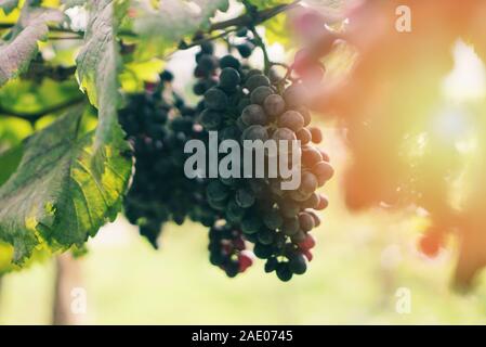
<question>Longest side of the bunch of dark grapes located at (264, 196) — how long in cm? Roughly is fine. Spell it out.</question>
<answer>sixteen centimetres</answer>
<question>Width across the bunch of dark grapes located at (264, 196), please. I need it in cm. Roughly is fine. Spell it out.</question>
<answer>nine centimetres</answer>
